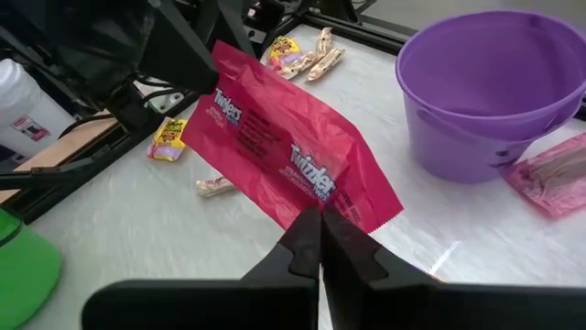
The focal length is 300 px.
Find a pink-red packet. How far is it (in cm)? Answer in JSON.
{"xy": [279, 143], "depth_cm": 12.0}
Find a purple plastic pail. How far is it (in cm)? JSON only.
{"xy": [491, 67], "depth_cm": 31.8}
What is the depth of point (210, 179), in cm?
41.5
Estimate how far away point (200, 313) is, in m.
0.035
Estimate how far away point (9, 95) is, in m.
1.644
